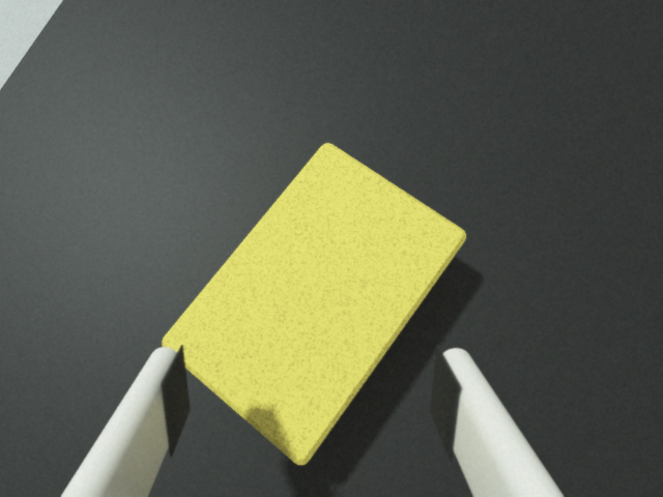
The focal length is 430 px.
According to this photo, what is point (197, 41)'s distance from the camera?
9.61 inches

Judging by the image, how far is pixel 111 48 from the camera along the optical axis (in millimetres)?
242

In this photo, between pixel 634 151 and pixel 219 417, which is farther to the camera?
pixel 634 151

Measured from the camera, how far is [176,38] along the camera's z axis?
9.62 inches

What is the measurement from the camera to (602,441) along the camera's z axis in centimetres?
19.4

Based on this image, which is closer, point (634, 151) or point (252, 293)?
point (252, 293)

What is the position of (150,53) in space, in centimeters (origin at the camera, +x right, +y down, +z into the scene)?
(-10.7, -11.5, 24.1)

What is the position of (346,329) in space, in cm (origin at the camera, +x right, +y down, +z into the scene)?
(0.5, 3.2, 17.0)

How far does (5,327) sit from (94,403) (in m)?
0.062

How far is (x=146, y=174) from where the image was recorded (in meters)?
0.221

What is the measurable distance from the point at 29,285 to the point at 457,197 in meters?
0.222

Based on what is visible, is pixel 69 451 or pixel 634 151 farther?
pixel 634 151

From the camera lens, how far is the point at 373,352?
6.62 inches

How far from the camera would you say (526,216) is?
0.220 m

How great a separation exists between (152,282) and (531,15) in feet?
0.837

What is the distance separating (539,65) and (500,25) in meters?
0.032

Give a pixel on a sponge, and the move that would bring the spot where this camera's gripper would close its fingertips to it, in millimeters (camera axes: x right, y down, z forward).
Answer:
(314, 299), offset (0, -19, 44)

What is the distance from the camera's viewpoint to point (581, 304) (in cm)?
21.0
